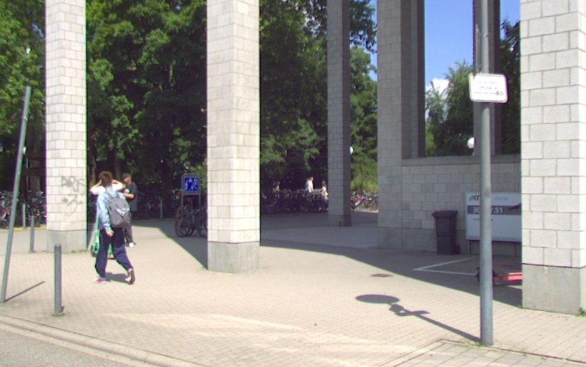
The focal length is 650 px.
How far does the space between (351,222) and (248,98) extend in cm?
1263

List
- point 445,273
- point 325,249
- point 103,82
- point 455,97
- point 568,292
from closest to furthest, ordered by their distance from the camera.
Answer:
1. point 568,292
2. point 445,273
3. point 325,249
4. point 103,82
5. point 455,97

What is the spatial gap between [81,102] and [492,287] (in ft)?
32.4

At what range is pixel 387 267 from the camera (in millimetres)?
11482

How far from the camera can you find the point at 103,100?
22960 mm

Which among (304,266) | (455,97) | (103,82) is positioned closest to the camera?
(304,266)

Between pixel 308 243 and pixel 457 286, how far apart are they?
23.1ft

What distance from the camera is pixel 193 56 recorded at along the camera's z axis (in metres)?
25.8

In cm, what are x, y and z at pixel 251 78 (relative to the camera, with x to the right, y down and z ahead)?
(-73, -175, 1107)

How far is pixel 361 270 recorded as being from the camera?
36.6ft

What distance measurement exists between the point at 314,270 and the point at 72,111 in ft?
23.5

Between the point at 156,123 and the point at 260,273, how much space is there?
680 inches

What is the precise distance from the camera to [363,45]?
32.5 meters

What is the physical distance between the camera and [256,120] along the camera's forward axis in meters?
11.1

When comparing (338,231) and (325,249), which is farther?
(338,231)

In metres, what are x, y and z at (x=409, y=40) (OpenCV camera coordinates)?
(2.73, -3.27, 15.40)

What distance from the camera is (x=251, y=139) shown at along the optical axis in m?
11.1

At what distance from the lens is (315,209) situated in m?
34.9

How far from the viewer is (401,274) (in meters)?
10.6

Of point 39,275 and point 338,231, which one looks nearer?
point 39,275

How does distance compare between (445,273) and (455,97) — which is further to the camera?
(455,97)

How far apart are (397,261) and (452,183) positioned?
277 cm

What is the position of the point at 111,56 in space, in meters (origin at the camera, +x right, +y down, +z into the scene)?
(-7.49, -5.09, 26.28)
